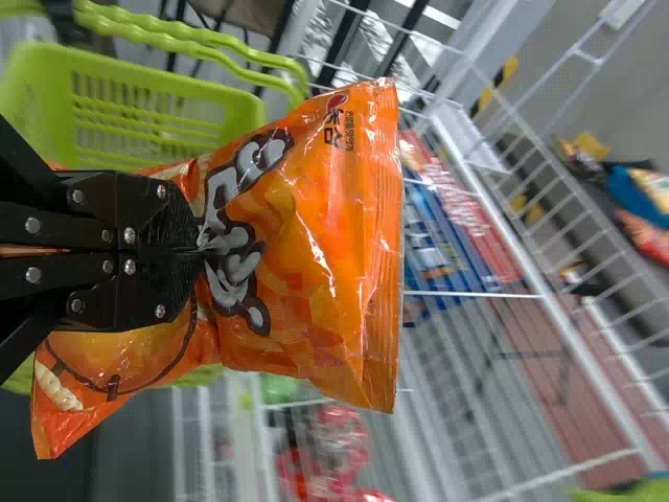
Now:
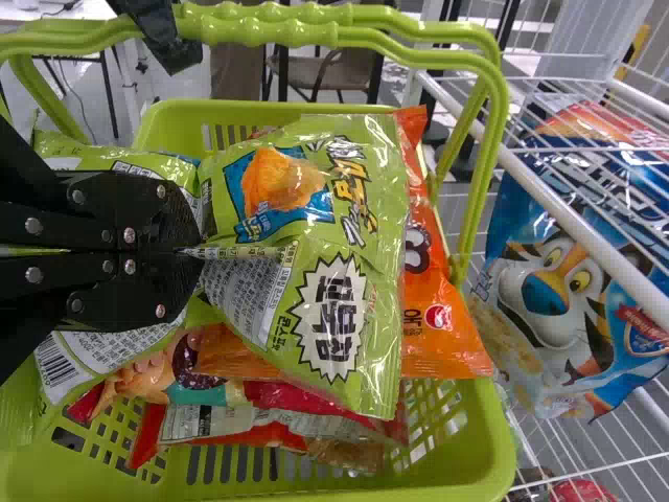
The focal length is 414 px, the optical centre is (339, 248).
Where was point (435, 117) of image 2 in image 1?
[336, 83]
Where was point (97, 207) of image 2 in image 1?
on the gripper
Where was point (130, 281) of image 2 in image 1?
on the gripper
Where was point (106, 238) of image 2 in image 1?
on the gripper
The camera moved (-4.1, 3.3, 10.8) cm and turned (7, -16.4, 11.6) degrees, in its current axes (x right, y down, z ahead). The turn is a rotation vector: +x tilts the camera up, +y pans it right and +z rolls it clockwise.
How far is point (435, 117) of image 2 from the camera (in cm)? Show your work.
In image 1: (336, 83)
Lens distortion: small
With the camera's turn undone = (336, 83) rotated by (-7, 16.4, -11.6) degrees = (426, 127)
Parallax in y = 127 - 117 = 10 px
Pixels from centre = 127 - 248 = -121 px
Depth = (focal length · move down - pixels from centre · move ahead) / parallax = (414 · 3.3 - (-121) · 10.8) / 10 = (1366.2 - (-1306.8)) / 10 = 2673 / 10 = 267.3 cm
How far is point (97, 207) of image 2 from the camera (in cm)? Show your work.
In image 1: it moves with the camera, so can't triangulate
Depth by eye ≈ 11.9 cm
